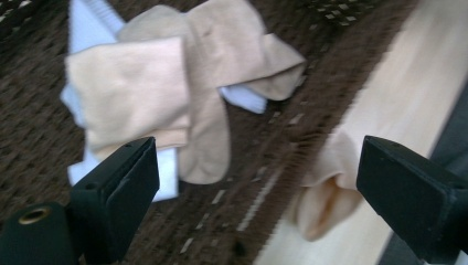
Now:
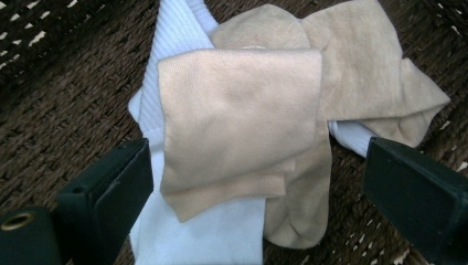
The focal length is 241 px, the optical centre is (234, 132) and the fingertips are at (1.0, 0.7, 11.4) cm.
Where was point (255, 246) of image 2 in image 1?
[170, 183]
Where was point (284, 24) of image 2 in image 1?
[169, 19]
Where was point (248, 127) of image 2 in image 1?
[141, 95]
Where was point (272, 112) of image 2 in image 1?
[154, 82]
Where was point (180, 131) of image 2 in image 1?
[90, 103]
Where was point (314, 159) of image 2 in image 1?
[212, 117]
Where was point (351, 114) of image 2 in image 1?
[233, 79]
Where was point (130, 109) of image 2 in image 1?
[64, 98]
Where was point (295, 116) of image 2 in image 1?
[170, 82]
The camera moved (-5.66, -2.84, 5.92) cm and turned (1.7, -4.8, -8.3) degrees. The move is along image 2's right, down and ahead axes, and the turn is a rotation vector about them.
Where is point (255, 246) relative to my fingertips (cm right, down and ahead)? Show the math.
Same point in image 1: (170, 183)
Lens distortion: small
Corrected for the turn = (170, 183) rotated by (-1.7, 4.8, 8.3) degrees = (184, 181)
Parallax in x = 184 - 255 = -71 px
Pixels from centre = 184 - 234 = -50 px
Depth = (focal length * move right - pixels from centre * move ahead) / parallax = (241 * (-5.66) - (-50) * 5.92) / (-71) = (-1364.06 - (-296)) / (-71) = -1068.06 / (-71) = 15.0 cm
Right of the camera = (x - centre x) * depth / focal length = (255 - 234) * 15.0 / 241 = 1.3 cm
Down from the camera = (y - centre y) * depth / focal length = (246 - 132) * 15.0 / 241 = 7.1 cm
Offset = (right, down, depth) - fingertips = (1.3, 7.1, 15.0) - (1.0, 0.7, 11.4) = (0.3, 6.4, 3.6) cm
Is that point where the fingertips would close? no
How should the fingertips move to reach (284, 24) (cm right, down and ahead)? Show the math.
Same point in image 1: (169, 19)
Lens distortion: small
Corrected for the turn = (169, 19) rotated by (-1.7, 4.8, 8.3) degrees = (207, 23)
Parallax in x = 207 - 284 = -77 px
Pixels from centre = 207 - 234 = -27 px
Depth = (focal length * move right - pixels from centre * move ahead) / parallax = (241 * (-5.66) - (-27) * 5.92) / (-77) = (-1364.06 - (-159.84)) / (-77) = -1204.22 / (-77) = 15.6 cm
Right of the camera = (x - centre x) * depth / focal length = (284 - 234) * 15.6 / 241 = 3.2 cm
Down from the camera = (y - centre y) * depth / focal length = (24 - 132) * 15.6 / 241 = -7.0 cm
Offset = (right, down, depth) - fingertips = (3.2, -7.0, 15.6) - (1.0, 0.7, 11.4) = (2.2, -7.7, 4.2) cm
Is that point where the fingertips would close? no
